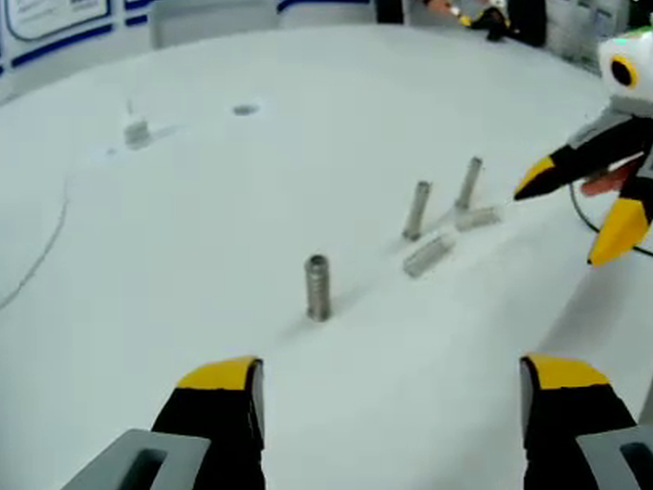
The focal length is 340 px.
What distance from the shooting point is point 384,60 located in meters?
0.716

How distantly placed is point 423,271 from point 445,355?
7.7 cm

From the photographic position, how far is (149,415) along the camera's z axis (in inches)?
7.15

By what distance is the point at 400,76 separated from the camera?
2.070ft

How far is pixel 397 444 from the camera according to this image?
0.178 metres

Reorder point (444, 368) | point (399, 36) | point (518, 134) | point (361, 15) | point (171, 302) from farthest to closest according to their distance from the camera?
point (361, 15) → point (399, 36) → point (518, 134) → point (171, 302) → point (444, 368)

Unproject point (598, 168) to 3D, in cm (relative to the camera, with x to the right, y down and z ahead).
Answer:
(22.3, -5.8, 21.2)

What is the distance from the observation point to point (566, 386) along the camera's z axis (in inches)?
2.82

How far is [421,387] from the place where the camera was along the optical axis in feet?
0.671

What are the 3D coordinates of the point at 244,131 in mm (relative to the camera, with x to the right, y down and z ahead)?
(-113, -146, 429)

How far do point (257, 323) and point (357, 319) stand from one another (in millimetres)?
71

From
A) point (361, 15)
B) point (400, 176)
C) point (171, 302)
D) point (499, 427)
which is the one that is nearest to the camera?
point (499, 427)

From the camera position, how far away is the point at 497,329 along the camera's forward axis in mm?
232

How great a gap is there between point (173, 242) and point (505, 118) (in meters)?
0.559

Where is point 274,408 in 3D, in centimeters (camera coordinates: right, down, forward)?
(-3.5, 10.2, 19.5)

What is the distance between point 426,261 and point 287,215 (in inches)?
5.21

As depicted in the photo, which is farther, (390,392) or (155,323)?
(155,323)

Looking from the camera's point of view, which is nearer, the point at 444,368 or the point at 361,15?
the point at 444,368

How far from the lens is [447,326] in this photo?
0.237m

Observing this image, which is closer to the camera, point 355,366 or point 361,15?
point 355,366

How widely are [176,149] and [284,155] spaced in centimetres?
14.4

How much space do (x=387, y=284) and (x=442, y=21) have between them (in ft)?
5.056

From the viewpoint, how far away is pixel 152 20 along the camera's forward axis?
72.7cm
